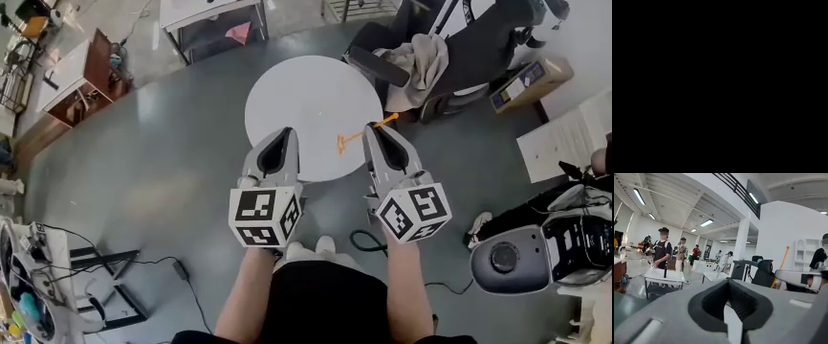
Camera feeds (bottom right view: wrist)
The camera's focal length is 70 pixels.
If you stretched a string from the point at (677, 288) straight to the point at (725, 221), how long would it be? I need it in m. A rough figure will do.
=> about 3.10 m
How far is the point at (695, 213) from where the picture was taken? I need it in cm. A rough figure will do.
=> about 270 cm
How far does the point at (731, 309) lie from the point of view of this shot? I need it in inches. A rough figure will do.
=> about 22 in
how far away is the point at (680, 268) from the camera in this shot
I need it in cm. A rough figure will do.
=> about 269 cm
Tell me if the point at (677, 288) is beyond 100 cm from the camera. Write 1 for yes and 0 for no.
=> 1
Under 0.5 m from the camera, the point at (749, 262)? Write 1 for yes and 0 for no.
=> 0
